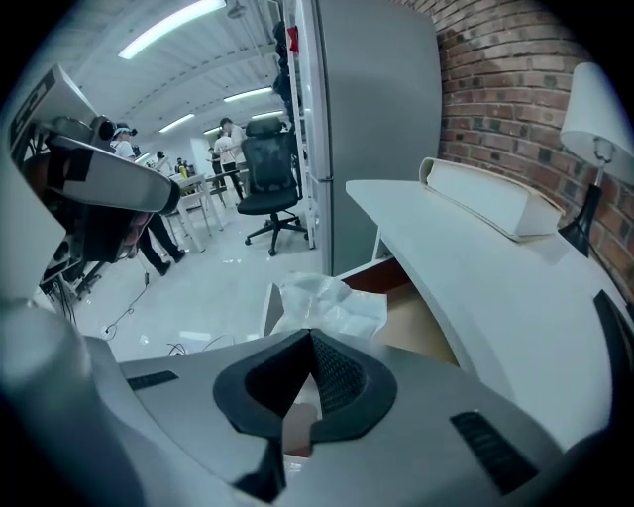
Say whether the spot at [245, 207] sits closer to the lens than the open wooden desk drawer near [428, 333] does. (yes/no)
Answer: no
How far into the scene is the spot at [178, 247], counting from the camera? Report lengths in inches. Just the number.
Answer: 61.8
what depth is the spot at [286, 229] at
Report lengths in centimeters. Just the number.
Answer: 152.1
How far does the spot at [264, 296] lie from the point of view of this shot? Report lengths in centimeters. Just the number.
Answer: 98.1
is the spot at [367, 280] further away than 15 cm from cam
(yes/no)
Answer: yes
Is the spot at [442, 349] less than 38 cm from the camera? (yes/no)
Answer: yes
